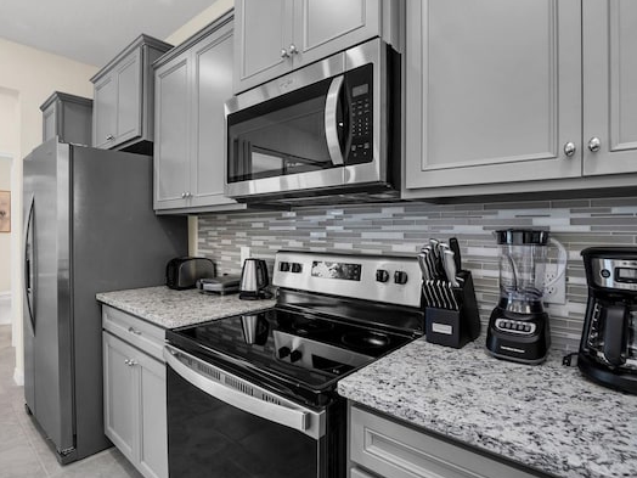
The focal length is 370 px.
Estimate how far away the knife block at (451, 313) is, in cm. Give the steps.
Endpoints: (462, 270), (462, 347)
True size ≈ 24.5 cm
Size in the image = 347 - 270 = 77 px
Depth = focal length × true size / size in the image = 370 × 24.5 / 77 = 117.7 cm
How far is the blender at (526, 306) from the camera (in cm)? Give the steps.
Endpoints: (535, 227), (523, 363)
True size ≈ 39.6 cm
Size in the image = √((535 - 523)² + (363 - 227)²) = 137 px
Depth = focal length × true size / size in the image = 370 × 39.6 / 137 = 106.9 cm
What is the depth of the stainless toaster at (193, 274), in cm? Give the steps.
Endpoints: (165, 273), (217, 273)
True size ≈ 31.9 cm
Size in the image = 217 - 165 = 52 px
Depth = focal length × true size / size in the image = 370 × 31.9 / 52 = 227.0 cm
